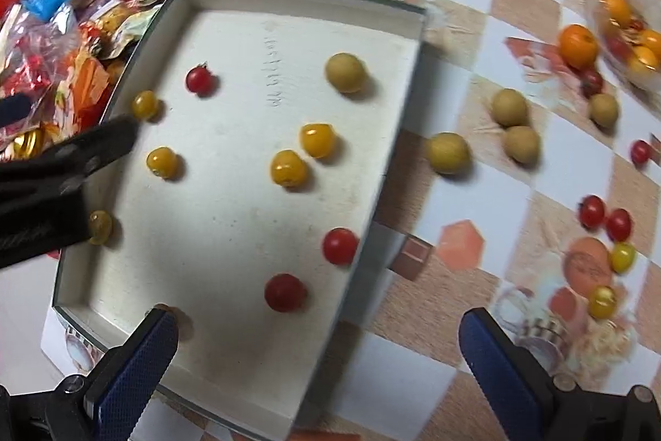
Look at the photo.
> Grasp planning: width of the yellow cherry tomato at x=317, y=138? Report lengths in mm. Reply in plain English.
The yellow cherry tomato at x=317, y=138 is approximately 21 mm in width.
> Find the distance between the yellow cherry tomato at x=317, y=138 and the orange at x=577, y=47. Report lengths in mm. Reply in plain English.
Going straight from the yellow cherry tomato at x=317, y=138 to the orange at x=577, y=47 covers 211 mm.
